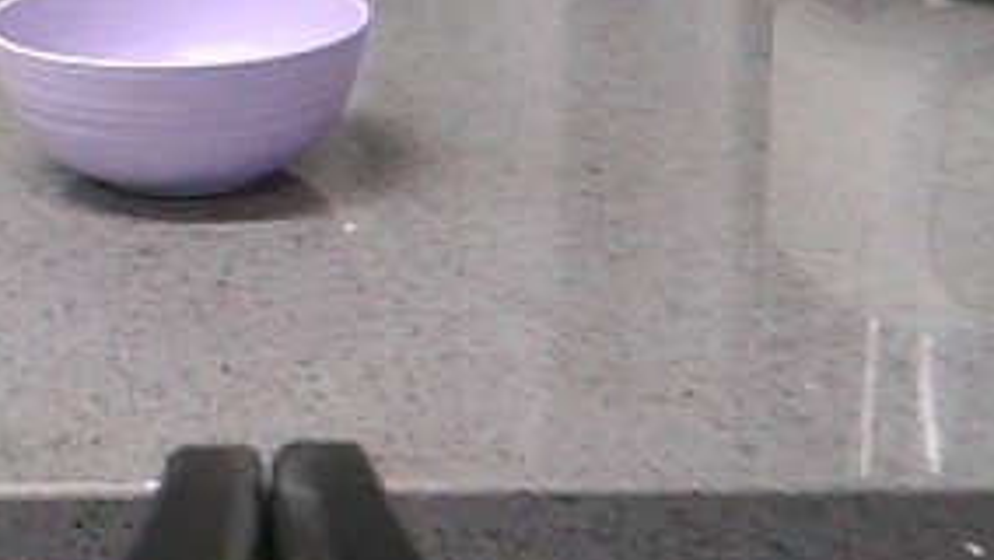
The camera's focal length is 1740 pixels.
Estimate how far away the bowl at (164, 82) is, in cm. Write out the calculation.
True size ≈ 11.5 cm
Edges: (1, 82), (351, 82)
Size in pixels = 351 - 1 = 350 px
Depth = focal length · true size / size in pixels = 1740 · 11.5 / 350 = 57.2 cm
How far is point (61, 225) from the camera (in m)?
0.570
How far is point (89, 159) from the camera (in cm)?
57.2
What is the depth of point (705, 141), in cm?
64.2
